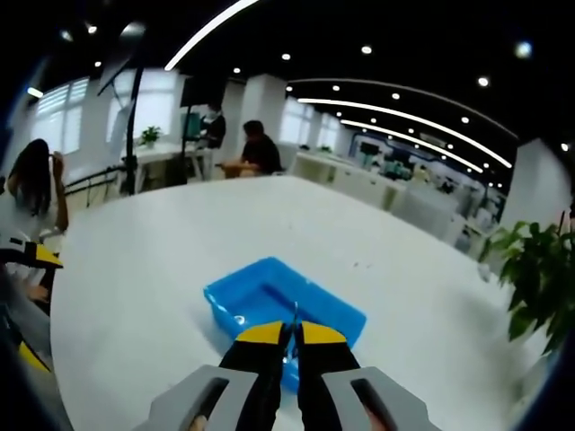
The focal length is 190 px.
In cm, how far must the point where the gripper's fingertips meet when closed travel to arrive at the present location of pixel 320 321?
15.4

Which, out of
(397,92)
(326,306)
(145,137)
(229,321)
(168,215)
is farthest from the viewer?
(397,92)

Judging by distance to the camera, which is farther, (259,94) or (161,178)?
(259,94)

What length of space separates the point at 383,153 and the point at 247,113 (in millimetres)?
3701

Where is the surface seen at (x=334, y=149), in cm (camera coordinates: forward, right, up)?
(524.4, 133.3, 237.1)

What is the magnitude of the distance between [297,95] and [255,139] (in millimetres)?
3748

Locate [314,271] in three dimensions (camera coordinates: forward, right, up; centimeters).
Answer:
(37.0, 4.7, -8.6)

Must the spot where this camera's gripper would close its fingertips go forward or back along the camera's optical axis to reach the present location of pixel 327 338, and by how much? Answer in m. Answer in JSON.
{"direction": "back", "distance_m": 0.042}

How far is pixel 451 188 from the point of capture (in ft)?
11.555

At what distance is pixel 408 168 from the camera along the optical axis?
425.0 cm

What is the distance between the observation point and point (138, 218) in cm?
40.0

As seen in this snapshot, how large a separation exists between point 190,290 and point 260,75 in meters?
4.360

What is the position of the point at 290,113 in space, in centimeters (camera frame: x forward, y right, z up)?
(456.2, 1.1, 317.9)

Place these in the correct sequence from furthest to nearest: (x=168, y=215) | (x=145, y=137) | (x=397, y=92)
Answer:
(x=397, y=92) > (x=145, y=137) > (x=168, y=215)

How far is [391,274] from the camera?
40.2 centimetres

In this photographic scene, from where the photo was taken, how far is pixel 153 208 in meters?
0.466

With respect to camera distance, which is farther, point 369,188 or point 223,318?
point 369,188

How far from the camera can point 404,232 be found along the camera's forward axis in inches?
26.65

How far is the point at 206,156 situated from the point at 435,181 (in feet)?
16.989

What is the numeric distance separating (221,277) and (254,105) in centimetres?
407.1

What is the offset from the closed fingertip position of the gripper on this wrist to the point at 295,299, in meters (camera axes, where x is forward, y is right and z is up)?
(0.150, 0.003, -0.047)

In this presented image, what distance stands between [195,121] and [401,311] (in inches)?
73.75

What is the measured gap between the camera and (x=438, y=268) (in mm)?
464

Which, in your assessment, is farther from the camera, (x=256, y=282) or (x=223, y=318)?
(x=256, y=282)

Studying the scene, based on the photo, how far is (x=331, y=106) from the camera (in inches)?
185.33

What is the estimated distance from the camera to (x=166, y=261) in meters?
0.300

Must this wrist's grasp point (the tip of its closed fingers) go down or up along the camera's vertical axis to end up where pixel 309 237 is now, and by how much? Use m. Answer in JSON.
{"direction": "up", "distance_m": 0.038}
